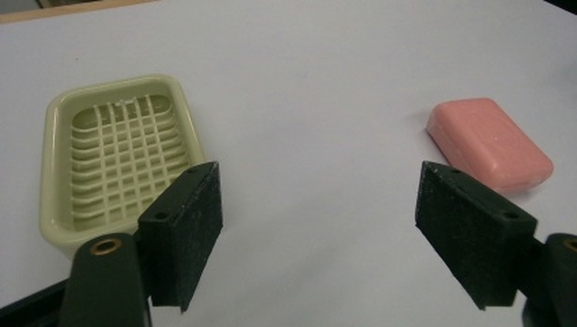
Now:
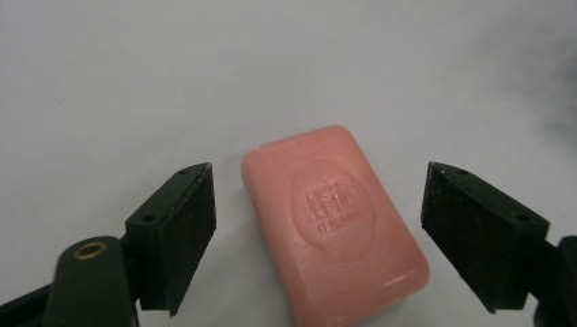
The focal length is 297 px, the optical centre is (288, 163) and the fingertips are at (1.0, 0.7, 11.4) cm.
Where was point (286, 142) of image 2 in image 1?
[461, 101]
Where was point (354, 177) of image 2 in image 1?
[502, 120]
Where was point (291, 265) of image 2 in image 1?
[477, 153]
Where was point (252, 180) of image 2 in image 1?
[445, 115]
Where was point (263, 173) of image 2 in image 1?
[452, 112]
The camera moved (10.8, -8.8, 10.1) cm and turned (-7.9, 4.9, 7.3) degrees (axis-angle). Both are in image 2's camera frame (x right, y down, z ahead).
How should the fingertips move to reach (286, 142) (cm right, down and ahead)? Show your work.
Same point in image 1: (461, 101)
Lens distortion: small
With the camera's turn undone = (461, 101) rotated by (7.9, -4.9, -7.3) degrees = (423, 40)
Disparity in x = 423 - 286 = 137 px
Pixels from centre = 423 - 288 = 135 px
Depth = (focal length * move right - pixels from centre * move ahead) / disparity = (297 * 10.8 - 135 * 10.1) / 137 = (3207.6 - 1363.5) / 137 = 1844.1 / 137 = 13.5 cm
Right of the camera = (x - centre x) * depth / focal length = (286 - 288) * 13.5 / 297 = -0.1 cm
Down from the camera = (y - centre y) * depth / focal length = (142 - 163) * 13.5 / 297 = -1.0 cm
Offset = (right, down, depth) - fingertips = (-0.1, -1.0, 13.5) - (1.0, 0.7, 11.4) = (-1.1, -1.7, 2.1) cm
Is that point where the fingertips would close? no
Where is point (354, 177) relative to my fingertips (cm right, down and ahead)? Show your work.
Same point in image 1: (502, 120)
Lens distortion: small
With the camera's turn undone = (502, 120) rotated by (7.9, -4.9, -7.3) degrees = (463, 56)
Disparity in y = 56 - 177 = -121 px
Pixels from centre = 56 - 163 = -107 px
Depth = (focal length * move down - pixels from centre * move ahead) / disparity = (297 * (-8.8) - (-107) * 10.1) / (-121) = (-2613.6 - (-1080.7)) / (-121) = -1532.9 / (-121) = 12.7 cm
Right of the camera = (x - centre x) * depth / focal length = (354 - 288) * 12.7 / 297 = 2.8 cm
Down from the camera = (y - centre y) * depth / focal length = (177 - 163) * 12.7 / 297 = 0.6 cm
Offset = (right, down, depth) - fingertips = (2.8, 0.6, 12.7) - (1.0, 0.7, 11.4) = (1.8, -0.1, 1.3) cm
Is that point where the fingertips would close? maybe
